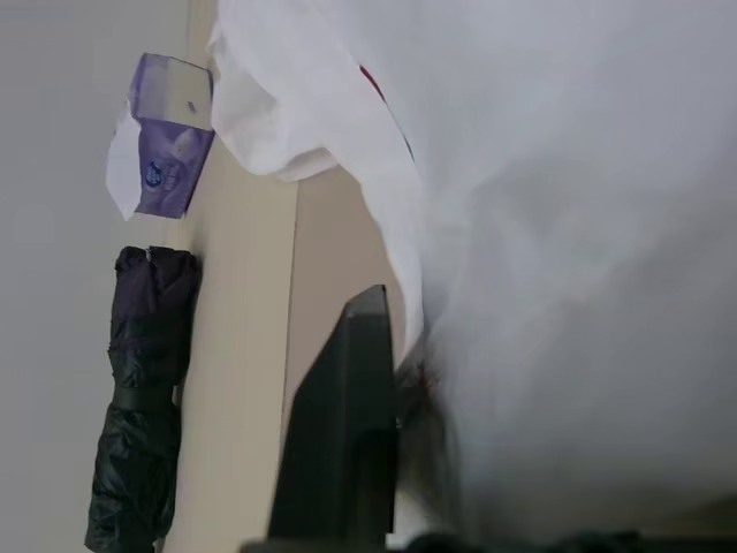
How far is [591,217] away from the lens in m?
0.088

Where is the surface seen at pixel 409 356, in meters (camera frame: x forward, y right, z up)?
(0.097, 0.009, -0.018)

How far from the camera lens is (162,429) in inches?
13.20

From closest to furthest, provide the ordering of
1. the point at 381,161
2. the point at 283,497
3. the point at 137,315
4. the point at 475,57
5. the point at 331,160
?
the point at 283,497, the point at 475,57, the point at 381,161, the point at 331,160, the point at 137,315

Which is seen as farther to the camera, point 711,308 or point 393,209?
point 393,209

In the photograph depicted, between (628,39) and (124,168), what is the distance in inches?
15.28

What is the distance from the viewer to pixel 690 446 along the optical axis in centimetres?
7.1

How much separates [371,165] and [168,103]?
0.939 feet

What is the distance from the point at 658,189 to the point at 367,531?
7.6 centimetres

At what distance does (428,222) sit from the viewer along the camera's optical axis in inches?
4.41

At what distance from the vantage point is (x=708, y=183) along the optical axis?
7.6 centimetres

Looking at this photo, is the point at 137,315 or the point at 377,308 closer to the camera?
the point at 377,308

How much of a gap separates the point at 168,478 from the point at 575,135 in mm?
353

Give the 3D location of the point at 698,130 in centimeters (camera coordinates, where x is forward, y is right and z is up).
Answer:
(7.8, 5.8, 2.5)

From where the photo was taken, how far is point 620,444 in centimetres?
7.8

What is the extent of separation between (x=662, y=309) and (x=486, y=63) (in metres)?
0.070

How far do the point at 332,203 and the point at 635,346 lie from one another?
11.5 cm

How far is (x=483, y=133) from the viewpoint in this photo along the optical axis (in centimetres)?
10.9

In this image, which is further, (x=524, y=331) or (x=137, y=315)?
(x=137, y=315)

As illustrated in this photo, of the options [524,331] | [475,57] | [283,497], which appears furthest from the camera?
[475,57]

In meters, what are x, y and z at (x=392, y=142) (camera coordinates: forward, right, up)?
(0.132, 0.007, 0.038)

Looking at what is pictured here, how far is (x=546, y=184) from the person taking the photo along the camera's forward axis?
0.096 meters

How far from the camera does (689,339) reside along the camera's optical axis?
75mm
